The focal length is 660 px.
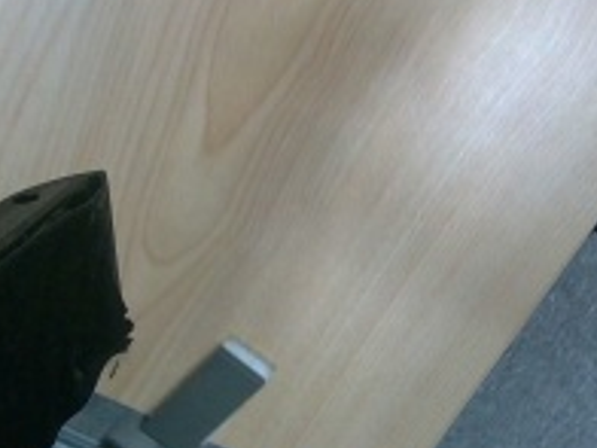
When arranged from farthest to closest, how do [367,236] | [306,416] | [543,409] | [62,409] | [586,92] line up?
1. [543,409]
2. [306,416]
3. [367,236]
4. [586,92]
5. [62,409]

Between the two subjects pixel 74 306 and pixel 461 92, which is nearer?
pixel 74 306

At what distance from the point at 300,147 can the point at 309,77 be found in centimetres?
2.2

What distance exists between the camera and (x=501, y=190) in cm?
20.6

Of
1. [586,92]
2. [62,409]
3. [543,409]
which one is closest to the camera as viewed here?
[62,409]

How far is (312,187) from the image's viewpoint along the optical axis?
8.27 inches

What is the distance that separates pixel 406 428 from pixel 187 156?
12.3 cm

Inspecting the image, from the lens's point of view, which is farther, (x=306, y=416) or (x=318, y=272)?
(x=306, y=416)

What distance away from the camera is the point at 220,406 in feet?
0.779

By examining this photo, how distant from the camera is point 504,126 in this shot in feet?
0.651

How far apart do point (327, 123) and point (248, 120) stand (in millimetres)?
24

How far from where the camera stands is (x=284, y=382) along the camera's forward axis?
236 millimetres

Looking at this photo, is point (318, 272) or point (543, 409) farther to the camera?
point (543, 409)

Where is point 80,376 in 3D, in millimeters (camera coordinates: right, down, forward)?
(-27, 19, 90)

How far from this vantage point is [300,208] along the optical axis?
0.699 feet

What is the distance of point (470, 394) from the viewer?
0.232 meters

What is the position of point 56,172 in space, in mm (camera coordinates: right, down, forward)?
(-75, -17, 215)

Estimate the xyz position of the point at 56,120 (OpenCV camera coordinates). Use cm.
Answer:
(-7.3, -3.2, 20.9)

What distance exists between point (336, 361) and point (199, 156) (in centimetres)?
8.4

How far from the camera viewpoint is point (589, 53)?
0.188 m

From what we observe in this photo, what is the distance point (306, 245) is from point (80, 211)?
134 mm

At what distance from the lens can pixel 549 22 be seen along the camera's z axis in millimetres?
186
